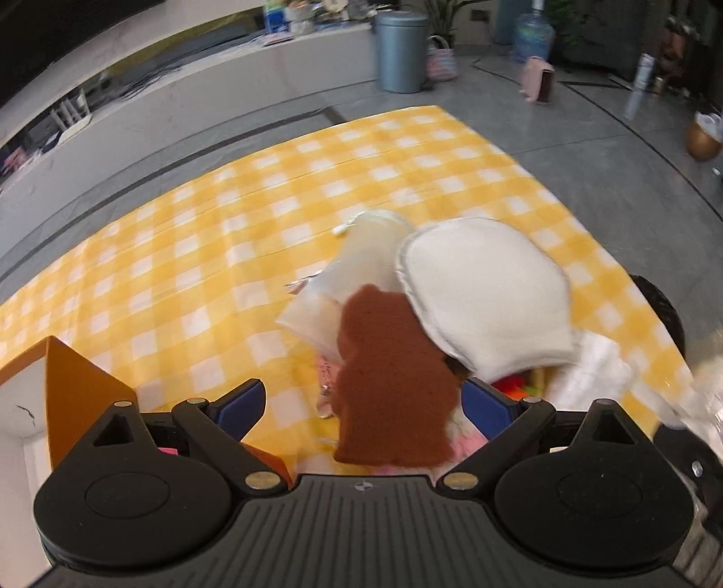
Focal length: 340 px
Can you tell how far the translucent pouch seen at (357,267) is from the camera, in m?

0.256

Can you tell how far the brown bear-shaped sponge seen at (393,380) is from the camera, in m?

0.183

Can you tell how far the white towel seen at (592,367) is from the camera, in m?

0.188

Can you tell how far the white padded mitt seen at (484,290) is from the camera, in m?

0.219

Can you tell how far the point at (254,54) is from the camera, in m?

1.096

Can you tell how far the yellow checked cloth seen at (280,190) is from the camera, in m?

0.374

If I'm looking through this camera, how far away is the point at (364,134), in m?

0.431

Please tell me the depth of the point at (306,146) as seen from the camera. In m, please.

0.423

